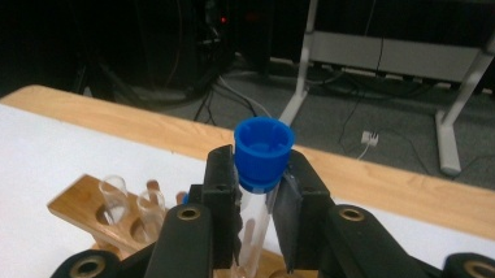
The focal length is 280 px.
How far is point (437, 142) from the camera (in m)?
1.374
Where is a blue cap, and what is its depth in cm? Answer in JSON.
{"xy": [263, 137], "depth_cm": 8.8}
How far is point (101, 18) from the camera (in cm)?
135.7
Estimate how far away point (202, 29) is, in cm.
172.3
